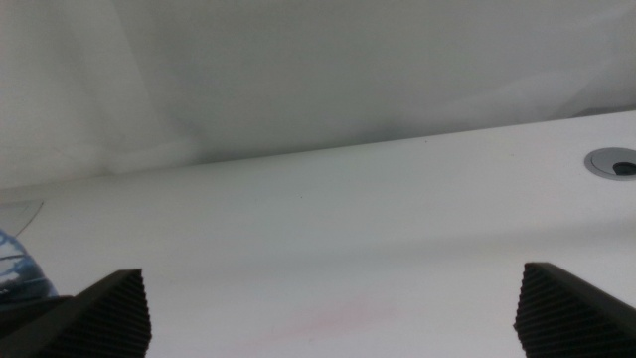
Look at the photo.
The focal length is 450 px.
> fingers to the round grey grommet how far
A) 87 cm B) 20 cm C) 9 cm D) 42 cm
D)
